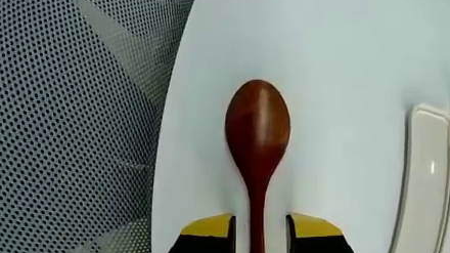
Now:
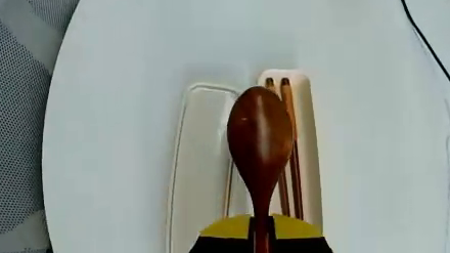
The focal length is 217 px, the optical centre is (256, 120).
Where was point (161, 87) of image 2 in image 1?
[380, 107]
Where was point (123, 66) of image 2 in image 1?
[320, 71]
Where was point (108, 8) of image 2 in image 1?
out of view
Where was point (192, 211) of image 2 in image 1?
out of view
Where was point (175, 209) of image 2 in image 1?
out of view
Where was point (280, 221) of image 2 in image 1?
on the gripper
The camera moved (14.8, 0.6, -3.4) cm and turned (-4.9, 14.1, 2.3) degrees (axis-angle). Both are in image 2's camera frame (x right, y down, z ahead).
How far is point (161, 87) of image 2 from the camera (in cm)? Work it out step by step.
Match in image 1: (380, 107)
Lens distortion: too large to triangulate
Depth by eye ≈ 19.5 cm
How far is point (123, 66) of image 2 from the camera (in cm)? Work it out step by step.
Match in image 1: (320, 71)
Lens distortion: too large to triangulate
Depth by eye ≈ 19.2 cm
